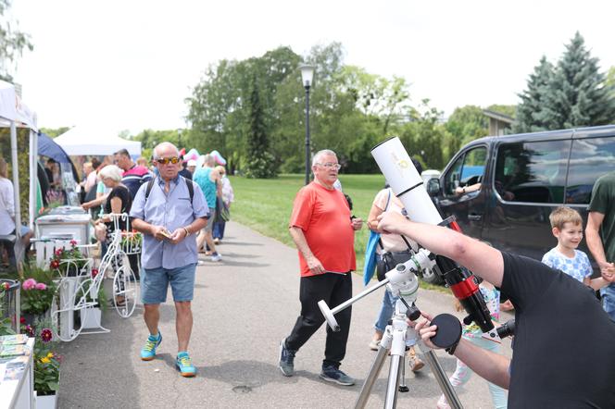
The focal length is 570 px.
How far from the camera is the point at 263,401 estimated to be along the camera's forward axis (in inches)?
175

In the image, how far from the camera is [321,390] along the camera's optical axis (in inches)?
184

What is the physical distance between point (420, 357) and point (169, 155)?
2967 mm

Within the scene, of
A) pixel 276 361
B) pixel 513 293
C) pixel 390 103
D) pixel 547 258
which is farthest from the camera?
pixel 390 103

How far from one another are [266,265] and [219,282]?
1.77 meters

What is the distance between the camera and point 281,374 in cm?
503

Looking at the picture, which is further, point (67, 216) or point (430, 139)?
point (430, 139)

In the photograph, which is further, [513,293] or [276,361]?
[276,361]

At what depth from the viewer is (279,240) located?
14414 mm

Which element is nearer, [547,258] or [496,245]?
[547,258]

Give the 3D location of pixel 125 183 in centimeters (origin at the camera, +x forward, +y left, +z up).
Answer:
(767, 246, 28)

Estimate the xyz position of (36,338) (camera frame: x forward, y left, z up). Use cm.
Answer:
(474, 226, -112)

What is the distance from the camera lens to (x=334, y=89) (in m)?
56.9

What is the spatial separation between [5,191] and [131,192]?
157 centimetres

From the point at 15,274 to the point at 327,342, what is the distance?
11.2 feet

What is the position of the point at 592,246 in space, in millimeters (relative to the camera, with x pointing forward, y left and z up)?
(4555, -2285, -338)

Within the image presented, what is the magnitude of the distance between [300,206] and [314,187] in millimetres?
214

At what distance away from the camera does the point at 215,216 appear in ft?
38.4

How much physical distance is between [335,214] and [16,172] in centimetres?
505

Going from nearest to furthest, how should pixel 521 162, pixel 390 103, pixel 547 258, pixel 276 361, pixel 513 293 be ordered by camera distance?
pixel 513 293, pixel 547 258, pixel 276 361, pixel 521 162, pixel 390 103

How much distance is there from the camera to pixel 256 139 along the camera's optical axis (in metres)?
62.3

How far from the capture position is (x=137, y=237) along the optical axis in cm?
709

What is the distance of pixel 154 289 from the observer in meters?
5.11
